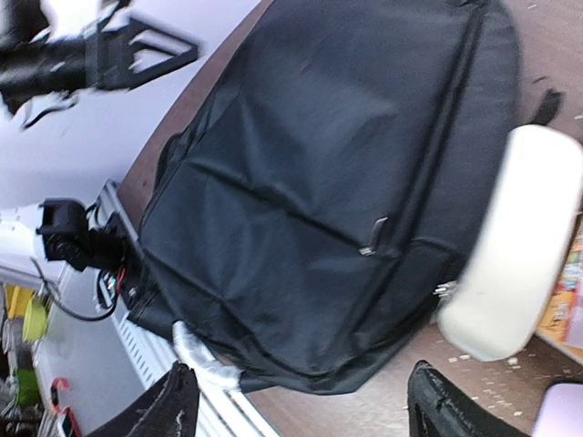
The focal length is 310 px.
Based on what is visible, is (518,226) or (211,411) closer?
(518,226)

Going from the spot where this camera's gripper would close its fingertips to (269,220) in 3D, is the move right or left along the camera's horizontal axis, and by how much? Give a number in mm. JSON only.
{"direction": "left", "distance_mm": 25}

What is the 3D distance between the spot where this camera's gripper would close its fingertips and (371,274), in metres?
0.115

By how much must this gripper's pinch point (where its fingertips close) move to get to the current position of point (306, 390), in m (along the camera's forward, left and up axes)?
(0.105, -0.006, -0.069)

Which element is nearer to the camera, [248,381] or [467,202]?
[467,202]

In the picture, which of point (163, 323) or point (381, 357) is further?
point (163, 323)

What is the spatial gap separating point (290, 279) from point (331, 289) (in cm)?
3.8

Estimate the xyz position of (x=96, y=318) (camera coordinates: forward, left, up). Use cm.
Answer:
(44.5, 35.2, -17.9)

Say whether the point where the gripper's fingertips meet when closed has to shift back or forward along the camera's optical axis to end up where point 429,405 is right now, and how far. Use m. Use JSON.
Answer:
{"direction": "back", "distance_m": 0.020}

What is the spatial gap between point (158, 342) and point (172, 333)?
0.321 ft

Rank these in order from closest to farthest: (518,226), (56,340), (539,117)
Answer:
(518,226) → (539,117) → (56,340)

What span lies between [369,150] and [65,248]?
1.290 feet

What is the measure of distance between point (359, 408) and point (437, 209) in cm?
17.5

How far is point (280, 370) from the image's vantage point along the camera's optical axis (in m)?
0.204

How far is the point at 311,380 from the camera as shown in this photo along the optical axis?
19.1 cm

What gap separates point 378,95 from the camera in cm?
22.3

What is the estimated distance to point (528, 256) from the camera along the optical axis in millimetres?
164

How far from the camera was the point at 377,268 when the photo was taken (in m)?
0.195

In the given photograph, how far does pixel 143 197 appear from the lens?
48.0 centimetres

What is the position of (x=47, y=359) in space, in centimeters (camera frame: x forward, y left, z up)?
(52.7, 60.7, -34.8)

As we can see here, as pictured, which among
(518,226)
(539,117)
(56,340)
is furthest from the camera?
(56,340)

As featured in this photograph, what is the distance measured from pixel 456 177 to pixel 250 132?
0.650 feet

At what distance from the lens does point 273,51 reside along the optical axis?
289 millimetres

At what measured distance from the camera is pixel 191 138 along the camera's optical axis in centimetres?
34.1

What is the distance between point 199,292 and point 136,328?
0.187 m

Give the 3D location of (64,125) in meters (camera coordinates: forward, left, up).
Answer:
(0.461, 0.447, 0.176)

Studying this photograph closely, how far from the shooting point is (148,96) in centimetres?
54.0
